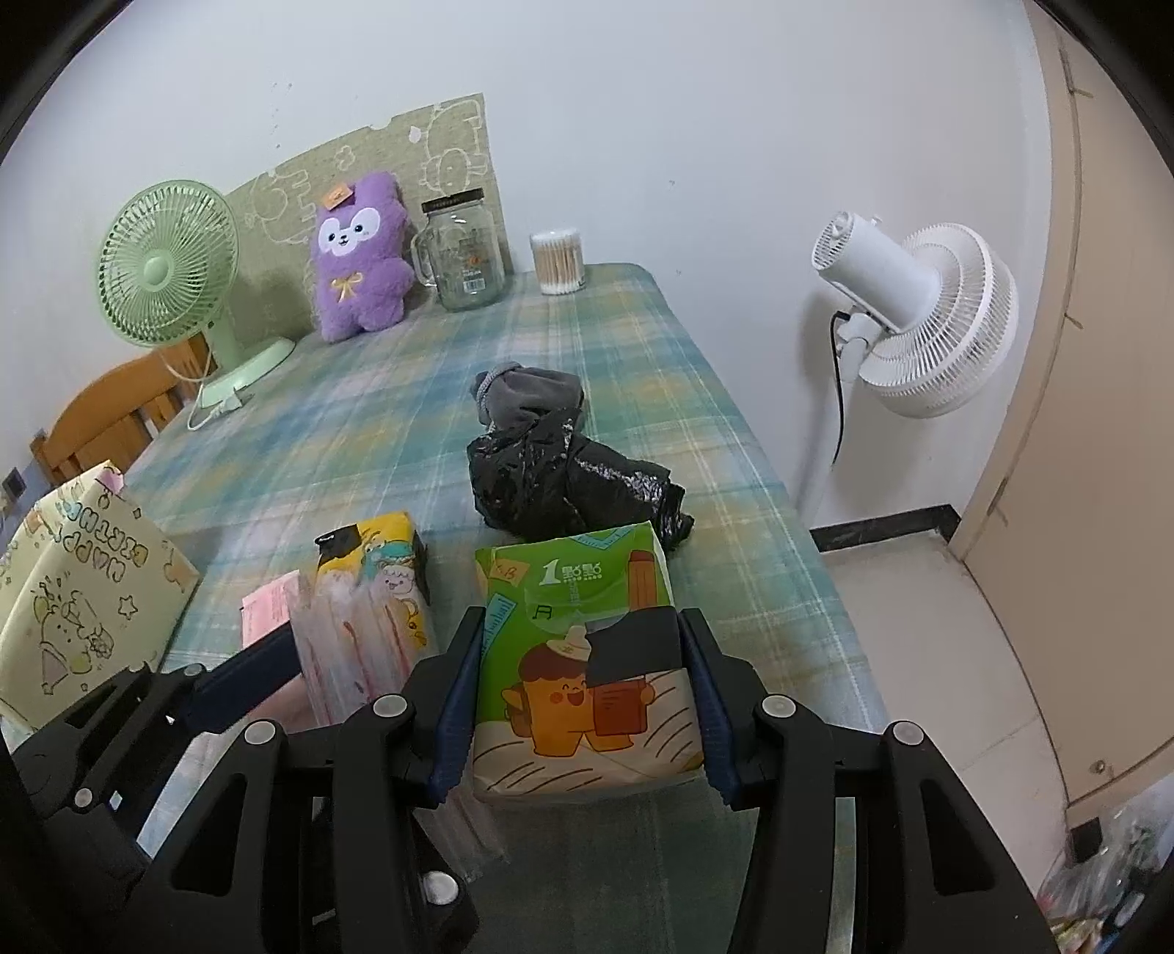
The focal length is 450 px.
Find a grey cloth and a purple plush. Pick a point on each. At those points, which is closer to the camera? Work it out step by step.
Grey cloth: pixel (511, 395), depth ≈ 22.8 cm
Purple plush: pixel (356, 249), depth ≈ 43.1 cm
Comparison: 22.8 < 43.1
Closer to the camera: grey cloth
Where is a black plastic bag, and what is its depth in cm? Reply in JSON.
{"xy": [544, 481], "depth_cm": 17.8}
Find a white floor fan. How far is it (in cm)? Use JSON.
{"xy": [931, 332], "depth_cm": 38.5}
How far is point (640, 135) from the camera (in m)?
0.434
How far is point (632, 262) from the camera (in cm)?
55.8
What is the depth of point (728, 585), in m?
0.167
